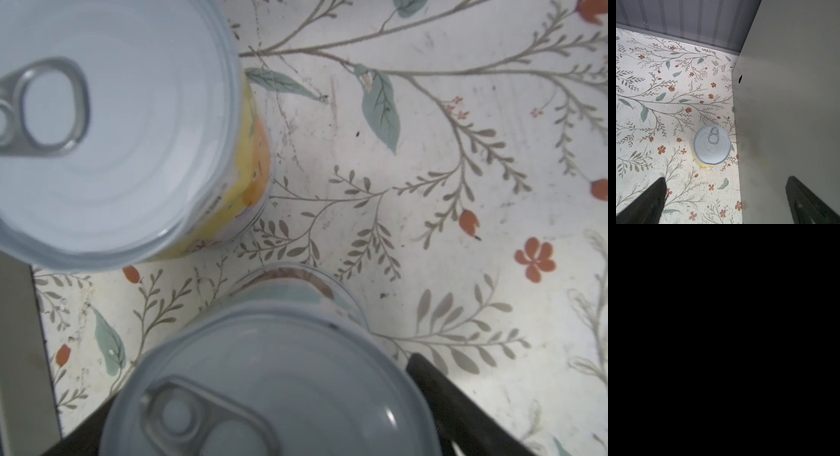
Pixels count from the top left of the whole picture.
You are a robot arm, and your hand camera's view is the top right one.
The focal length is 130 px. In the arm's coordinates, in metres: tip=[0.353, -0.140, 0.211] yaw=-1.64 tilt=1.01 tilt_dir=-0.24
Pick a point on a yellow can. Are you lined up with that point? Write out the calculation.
Yellow can: pixel (712, 147)
Spot straight below the gripper: (700, 188)
Gap right in the image: about 0.011 m
Gap up in the image: about 0.063 m
Image right, in the arm's axes = (cos(yaw), sin(yaw)) = (cos(-1.64), sin(-1.64)) = (-0.069, -0.998)
Image up, in the arm's axes = (-sin(yaw), cos(yaw)) = (0.998, -0.069)
Move = gap right * image right + gap up * image up = 0.011 * (-0.069, -0.998) + 0.063 * (0.998, -0.069) = (0.062, -0.015) m
Target = tip + move = (0.353, -0.140) + (0.062, -0.015) = (0.415, -0.155) m
Length of the move = sqrt(0.062^2 + (-0.015)^2) = 0.064 m
Lined up (within 0.02 m)? 0.064 >= 0.02, so no
